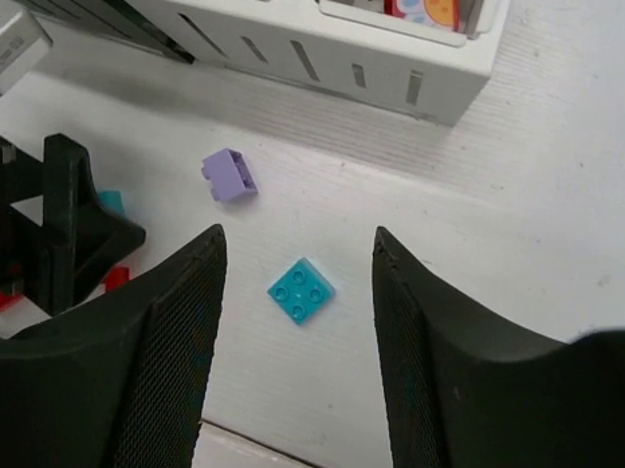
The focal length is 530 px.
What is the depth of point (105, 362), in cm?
6.7
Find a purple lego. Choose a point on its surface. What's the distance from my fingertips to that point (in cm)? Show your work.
Where the fingertips would meet: at (297, 239), depth ≈ 14.9 cm
Purple lego: at (225, 169), depth ≈ 34.6 cm
Forward = object depth - fingertip depth = 34.6 - 14.9 = 19.7 cm
Right of the fingertips ≈ -5.5 cm
Down from the fingertips ≈ -2.4 cm
Distance = √(forward² + right² + down²) = √(19.7² + (-5.5)² + (-2.4)²) = 20.6 cm
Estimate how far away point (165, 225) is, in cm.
38.2
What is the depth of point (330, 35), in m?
0.240
